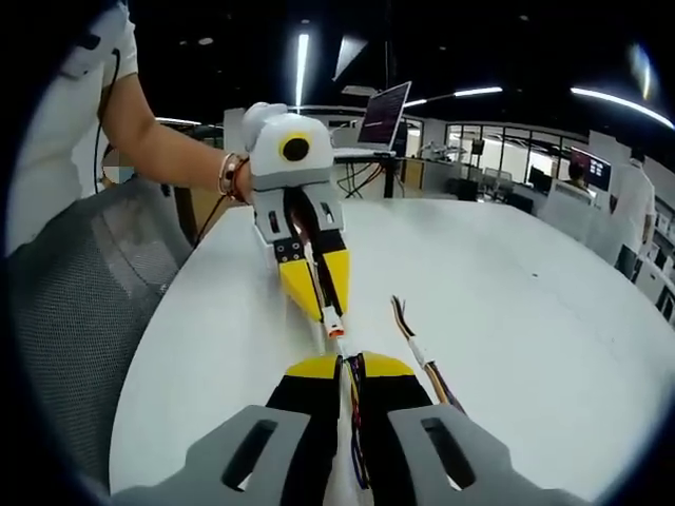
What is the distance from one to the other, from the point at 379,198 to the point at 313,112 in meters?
6.182

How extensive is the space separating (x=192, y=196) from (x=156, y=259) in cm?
188.5

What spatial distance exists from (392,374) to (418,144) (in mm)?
6810

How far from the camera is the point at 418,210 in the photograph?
1.967 feet

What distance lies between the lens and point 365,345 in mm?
191

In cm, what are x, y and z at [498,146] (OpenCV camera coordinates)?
(415.1, -302.5, 444.0)

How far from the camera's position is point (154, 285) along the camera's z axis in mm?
240

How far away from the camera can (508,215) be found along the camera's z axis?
672 millimetres

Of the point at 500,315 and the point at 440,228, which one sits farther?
the point at 440,228

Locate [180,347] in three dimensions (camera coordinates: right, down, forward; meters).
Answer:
(-0.162, 0.089, 0.162)

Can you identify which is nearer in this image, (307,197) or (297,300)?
(297,300)

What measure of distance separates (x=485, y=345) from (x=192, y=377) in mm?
278

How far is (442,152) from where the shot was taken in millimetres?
4697

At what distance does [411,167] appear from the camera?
15.633 ft

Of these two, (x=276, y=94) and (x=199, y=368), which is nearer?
(x=199, y=368)

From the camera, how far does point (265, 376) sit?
0.154 meters

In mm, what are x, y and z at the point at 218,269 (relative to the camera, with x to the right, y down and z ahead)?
(-186, 18, 291)

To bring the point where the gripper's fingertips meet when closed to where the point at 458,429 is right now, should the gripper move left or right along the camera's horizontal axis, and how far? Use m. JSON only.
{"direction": "right", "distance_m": 0.019}

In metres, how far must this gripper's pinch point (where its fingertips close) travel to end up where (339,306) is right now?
0.038

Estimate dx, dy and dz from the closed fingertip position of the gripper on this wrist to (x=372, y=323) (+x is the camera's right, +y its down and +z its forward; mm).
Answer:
(16, 11, 89)

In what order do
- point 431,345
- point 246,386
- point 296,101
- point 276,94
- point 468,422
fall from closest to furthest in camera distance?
point 468,422 < point 246,386 < point 431,345 < point 276,94 < point 296,101

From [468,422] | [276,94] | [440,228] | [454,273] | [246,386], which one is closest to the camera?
[468,422]

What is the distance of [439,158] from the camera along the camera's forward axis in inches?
188.83

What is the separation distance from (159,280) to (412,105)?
6923mm

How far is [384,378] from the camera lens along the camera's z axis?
7.8 cm

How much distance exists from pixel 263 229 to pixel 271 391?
0.130m

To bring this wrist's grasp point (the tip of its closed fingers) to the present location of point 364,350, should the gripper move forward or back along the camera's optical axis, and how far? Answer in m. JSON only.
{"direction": "forward", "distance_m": 0.058}
